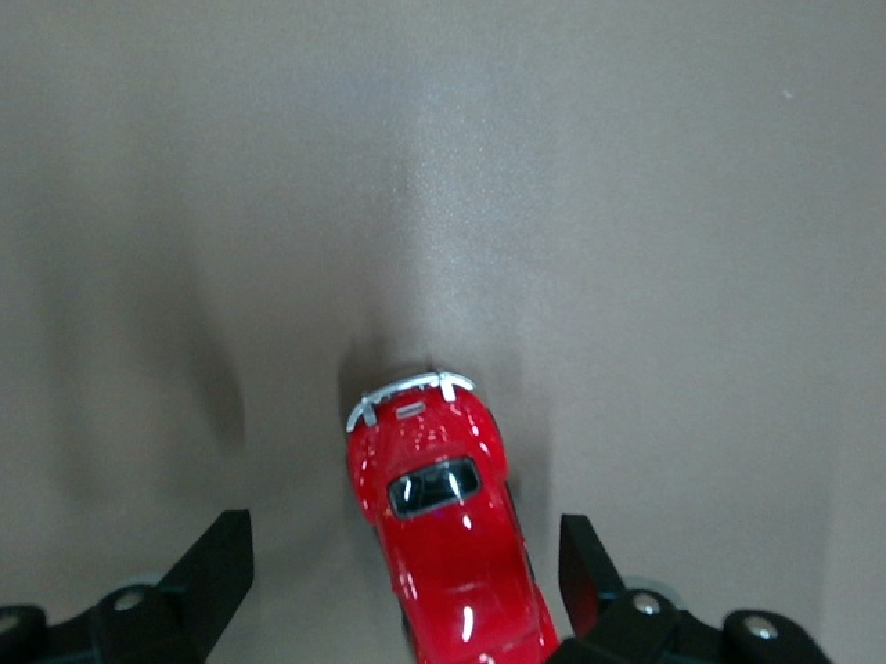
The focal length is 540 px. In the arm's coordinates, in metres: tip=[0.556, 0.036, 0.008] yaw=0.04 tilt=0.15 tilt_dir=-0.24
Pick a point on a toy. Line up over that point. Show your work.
Toy: at (450, 541)
Where the gripper would land: (411, 528)
Gap right in the picture: about 0.008 m
Gap up in the picture: about 0.008 m (measured parallel to the ground, though from here the point appears below the landing spot)
Picture right, in the arm's axes = (cos(yaw), sin(yaw)) = (cos(0.04), sin(0.04)) = (0.999, 0.040)
Picture up, in the arm's axes = (-sin(yaw), cos(yaw)) = (-0.040, 0.999)
Move = gap right * picture right + gap up * picture up = 0.008 * (0.999, 0.040) + 0.008 * (-0.040, 0.999) = (0.008, 0.008) m
New position = tip + move = (0.556, 0.036) + (0.008, 0.008) = (0.564, 0.044) m
Distance to move = sqrt(0.008^2 + 0.008^2) = 0.011 m
Already lined up (within 0.02 m)? 0.011 < 0.02, so yes
